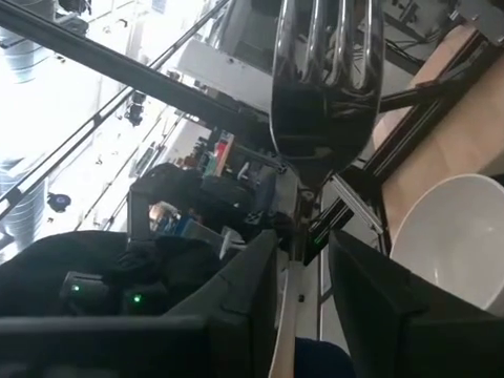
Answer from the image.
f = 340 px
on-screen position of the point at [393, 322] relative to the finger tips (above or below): below
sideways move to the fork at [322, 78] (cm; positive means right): +0.3
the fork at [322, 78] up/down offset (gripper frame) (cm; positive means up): +5.1
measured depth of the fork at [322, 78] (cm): 9.9
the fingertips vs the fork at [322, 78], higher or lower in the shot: lower
